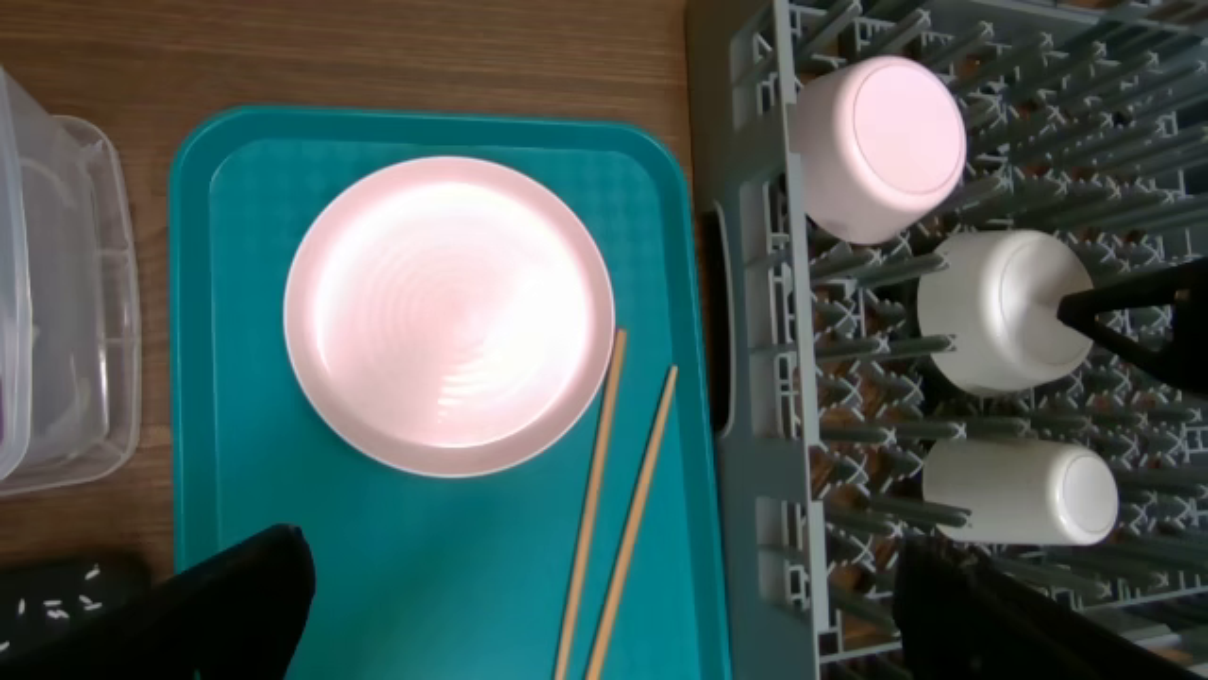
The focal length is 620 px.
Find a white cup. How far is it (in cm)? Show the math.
Pixel: (1033, 488)
Edges: (1021, 441), (1021, 543)
Size in pixels = 543 - 441 = 102 px
True size ~ 6.2 cm
Depth = focal length * true size / size in pixels = 620 * 6.2 / 102 = 37.7 cm
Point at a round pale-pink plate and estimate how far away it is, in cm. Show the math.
Pixel: (450, 320)
Edges: (334, 201), (564, 431)
Size in pixels = sqrt((564 - 334)**2 + (431 - 201)**2) = 325 px
True size ~ 18.7 cm
Depth = focal length * true size / size in pixels = 620 * 18.7 / 325 = 35.7 cm
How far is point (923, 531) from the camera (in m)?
0.423
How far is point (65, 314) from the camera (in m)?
0.312
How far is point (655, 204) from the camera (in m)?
0.418
